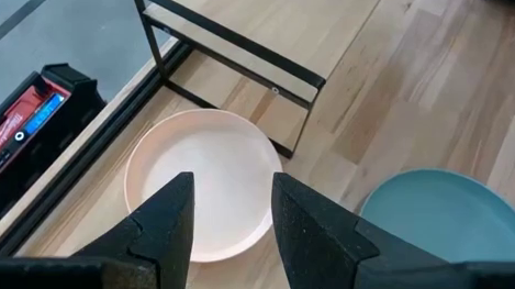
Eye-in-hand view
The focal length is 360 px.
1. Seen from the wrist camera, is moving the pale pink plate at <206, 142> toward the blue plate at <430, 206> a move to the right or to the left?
right
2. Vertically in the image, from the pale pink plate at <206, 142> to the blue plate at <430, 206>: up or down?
down
